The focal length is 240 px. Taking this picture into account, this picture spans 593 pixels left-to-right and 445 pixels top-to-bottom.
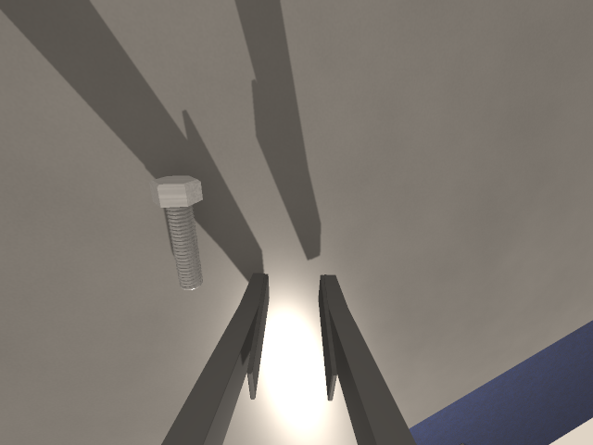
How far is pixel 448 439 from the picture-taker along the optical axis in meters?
1.964

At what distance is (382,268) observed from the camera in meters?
0.118

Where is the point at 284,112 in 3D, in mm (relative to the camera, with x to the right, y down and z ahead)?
(-4, -36, 79)

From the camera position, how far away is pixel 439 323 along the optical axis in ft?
0.488

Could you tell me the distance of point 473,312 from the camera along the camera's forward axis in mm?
154

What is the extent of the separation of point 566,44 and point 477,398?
2510 millimetres

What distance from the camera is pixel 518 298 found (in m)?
0.161

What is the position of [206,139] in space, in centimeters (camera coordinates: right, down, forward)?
(-2.9, -2.6, 7.6)

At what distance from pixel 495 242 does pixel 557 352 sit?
272.8 centimetres

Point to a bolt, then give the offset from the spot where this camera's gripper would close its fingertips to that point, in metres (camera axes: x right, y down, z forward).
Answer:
[182,223], offset (-0.035, -0.026, -0.023)

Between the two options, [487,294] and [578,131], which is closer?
[578,131]

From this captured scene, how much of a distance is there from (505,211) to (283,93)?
12.8cm

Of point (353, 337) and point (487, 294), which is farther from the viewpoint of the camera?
point (487, 294)

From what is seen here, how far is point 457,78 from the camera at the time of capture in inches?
3.54

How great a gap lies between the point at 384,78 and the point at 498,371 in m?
0.246

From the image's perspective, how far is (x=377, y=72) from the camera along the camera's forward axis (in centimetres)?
8.2

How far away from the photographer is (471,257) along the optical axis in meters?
0.132

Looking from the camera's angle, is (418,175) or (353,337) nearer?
(353,337)
